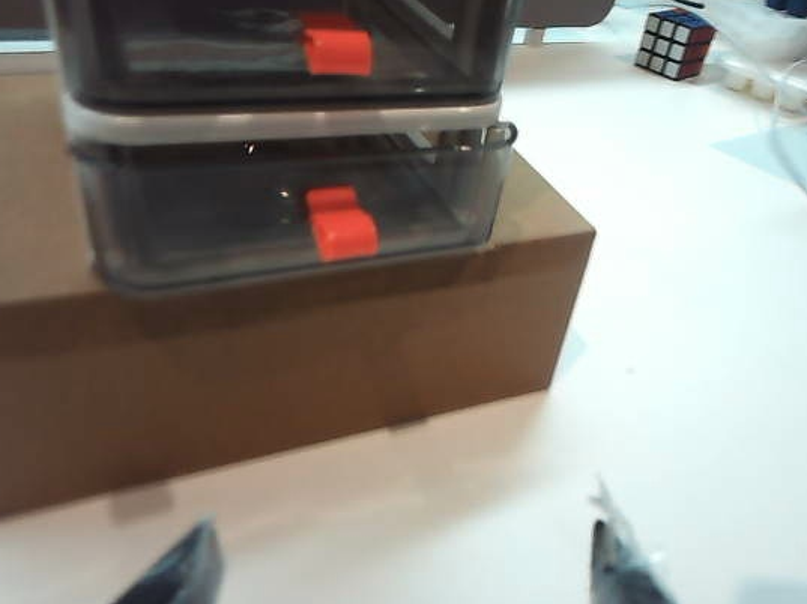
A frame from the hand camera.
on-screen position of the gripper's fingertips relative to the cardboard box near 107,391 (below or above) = below
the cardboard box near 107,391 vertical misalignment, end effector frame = 6.6 centimeters down
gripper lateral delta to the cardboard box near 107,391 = 11.3 centimeters to the left
